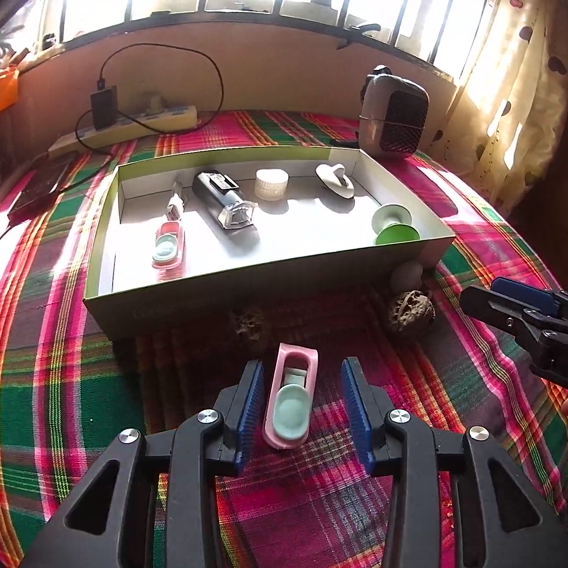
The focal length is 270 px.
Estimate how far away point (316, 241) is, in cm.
19.5
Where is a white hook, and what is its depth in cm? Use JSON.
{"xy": [336, 180], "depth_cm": 22.4}
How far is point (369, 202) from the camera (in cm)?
24.8
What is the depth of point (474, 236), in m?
0.267
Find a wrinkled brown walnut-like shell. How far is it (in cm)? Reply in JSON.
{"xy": [411, 311], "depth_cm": 13.9}
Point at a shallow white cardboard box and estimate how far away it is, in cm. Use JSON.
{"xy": [258, 280], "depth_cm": 12.9}
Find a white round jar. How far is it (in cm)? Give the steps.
Location: (271, 184)
Opposite edges: (254, 185), (287, 185)
Span in pixels = 287 - 254 = 33 px
Physical span ≈ 2.7 cm
Depth = focal length × physical span / span in pixels = 270 × 2.7 / 33 = 22.1 cm
